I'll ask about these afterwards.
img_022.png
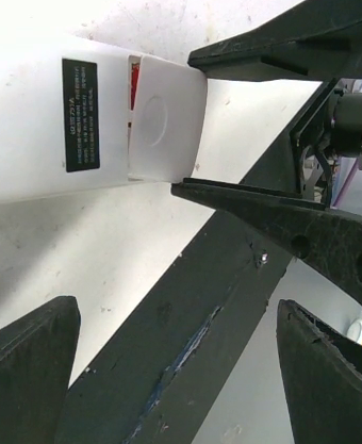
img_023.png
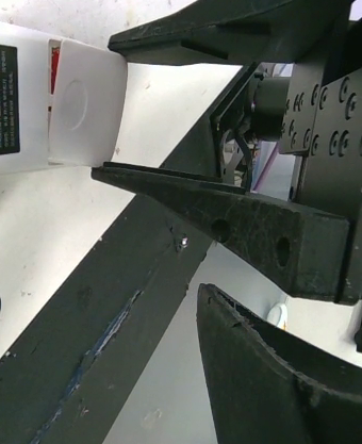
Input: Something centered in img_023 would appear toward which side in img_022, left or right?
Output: right
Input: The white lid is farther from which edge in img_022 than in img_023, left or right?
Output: left
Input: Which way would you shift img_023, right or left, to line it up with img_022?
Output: right
